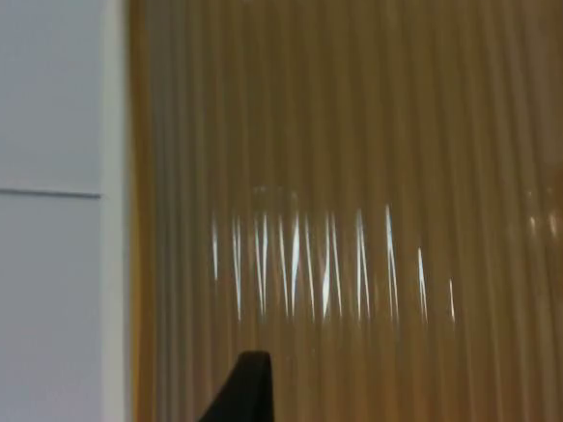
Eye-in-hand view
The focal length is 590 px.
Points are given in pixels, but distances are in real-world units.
1. Checking: how far is pixel (94, 329) from pixel (56, 378)? Tell me briefly.
approx 4.5 cm
2. Judge whether pixel (56, 378) lies more than 20 cm away from the camera. (yes/no)
Yes
3. Please identify which of pixel (251, 408) and pixel (18, 81) is nearest the camera. Tell me briefly.
Pixel (251, 408) is closer to the camera.
4. For this image, determine the depth of pixel (94, 329). Tell me briefly.
The camera is 47.2 cm from pixel (94, 329).
5. Would you say pixel (1, 392) sits under 96 cm away from the camera? (yes/no)
Yes
